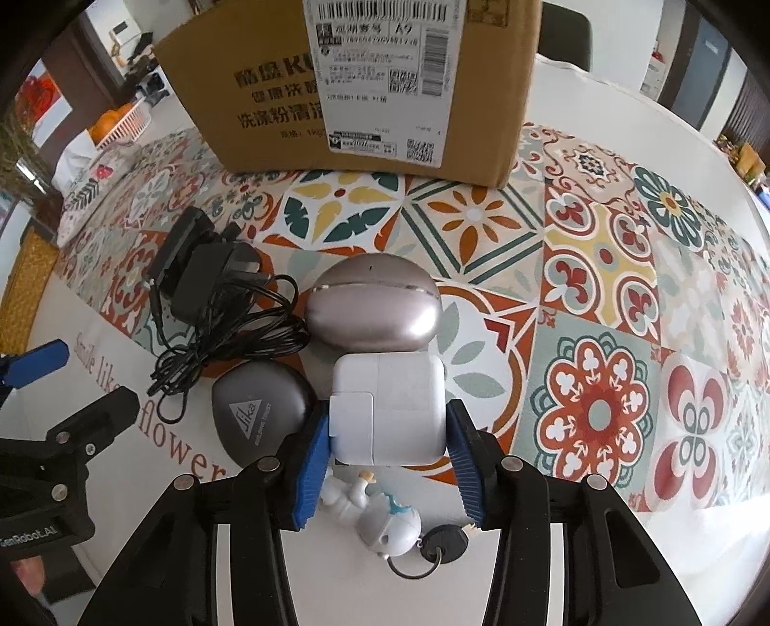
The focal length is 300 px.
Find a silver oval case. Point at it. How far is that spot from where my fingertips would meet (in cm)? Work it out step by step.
Where the fingertips would meet: pixel (391, 413), depth ≈ 12.9 cm
Silver oval case: pixel (373, 308), depth ≈ 12.5 cm
Forward = object depth − fingertip depth = 12.5 − 12.9 = -0.4 cm
Right of the fingertips ≈ -0.8 cm
Down from the fingertips ≈ -4.6 cm
Straight-line distance = √(forward² + right² + down²) = √((-0.4)² + (-0.8)² + (-4.6)²) = 4.7 cm
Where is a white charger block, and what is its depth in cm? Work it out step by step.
Pixel: (388, 410)
Opposite edges: (329, 412), (445, 406)
Span in pixels = √((445 − 329)² + (412 − 406)²) = 116 px
True span ≈ 4.3 cm
Distance = focal length × true span / span in pixels = 300 × 4.3 / 116 = 11.1 cm
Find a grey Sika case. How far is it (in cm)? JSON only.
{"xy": [263, 414], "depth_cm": 11.4}
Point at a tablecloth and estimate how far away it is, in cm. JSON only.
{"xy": [602, 270], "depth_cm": 14.6}
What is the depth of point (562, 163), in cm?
17.9
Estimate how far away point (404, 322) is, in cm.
12.3
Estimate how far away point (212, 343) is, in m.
0.134
